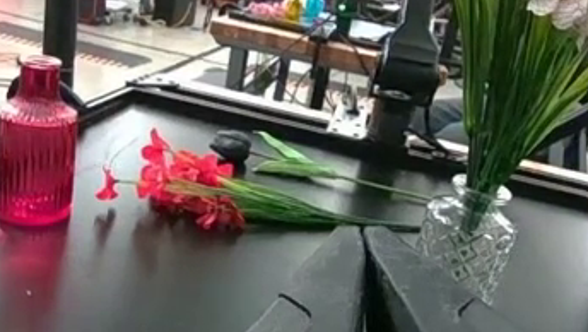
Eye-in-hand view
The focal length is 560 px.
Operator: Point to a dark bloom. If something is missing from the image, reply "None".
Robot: (231, 146)
